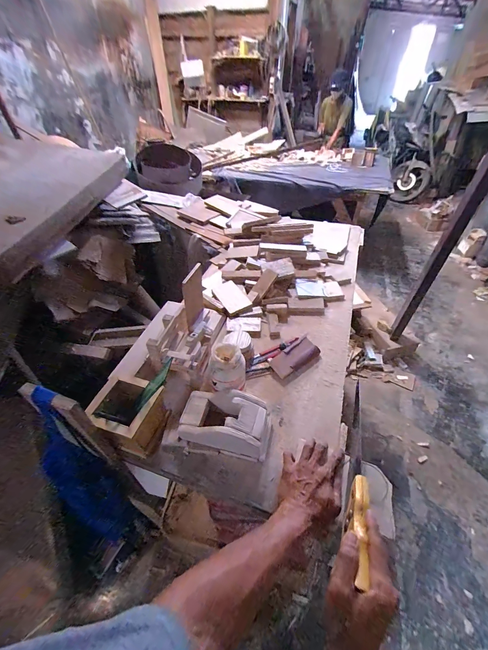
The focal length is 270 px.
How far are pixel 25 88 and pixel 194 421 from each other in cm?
254.7

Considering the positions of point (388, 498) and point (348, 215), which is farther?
point (348, 215)

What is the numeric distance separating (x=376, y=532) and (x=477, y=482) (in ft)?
4.744

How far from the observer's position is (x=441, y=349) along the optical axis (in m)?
1.893

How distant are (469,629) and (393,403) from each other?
0.913 meters

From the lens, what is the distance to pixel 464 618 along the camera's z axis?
3.321 ft

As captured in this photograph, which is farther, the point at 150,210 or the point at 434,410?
the point at 434,410

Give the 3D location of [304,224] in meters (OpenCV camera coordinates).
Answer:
(0.229, -0.377, 1.032)

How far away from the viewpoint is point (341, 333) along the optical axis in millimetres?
772

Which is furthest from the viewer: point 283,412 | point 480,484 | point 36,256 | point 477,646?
point 480,484

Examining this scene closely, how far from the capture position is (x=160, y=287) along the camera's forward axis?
52.93 inches

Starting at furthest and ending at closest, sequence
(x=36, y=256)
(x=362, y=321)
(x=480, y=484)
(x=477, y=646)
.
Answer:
(x=362, y=321) > (x=480, y=484) > (x=477, y=646) > (x=36, y=256)

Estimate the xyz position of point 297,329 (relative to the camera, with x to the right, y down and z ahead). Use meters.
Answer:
(0.154, 0.013, 0.786)

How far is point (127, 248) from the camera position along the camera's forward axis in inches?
45.77

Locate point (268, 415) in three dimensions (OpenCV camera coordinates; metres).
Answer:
(0.054, 0.199, 0.602)

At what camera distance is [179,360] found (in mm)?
585

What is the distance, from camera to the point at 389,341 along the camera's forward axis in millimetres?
1744

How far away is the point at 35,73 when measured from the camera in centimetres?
186.1

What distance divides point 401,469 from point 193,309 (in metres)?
1.371

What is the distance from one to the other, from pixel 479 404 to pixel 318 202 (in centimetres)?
178.1

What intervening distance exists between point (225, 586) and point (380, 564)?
0.607ft

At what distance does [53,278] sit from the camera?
0.844m

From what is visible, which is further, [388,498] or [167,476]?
[167,476]
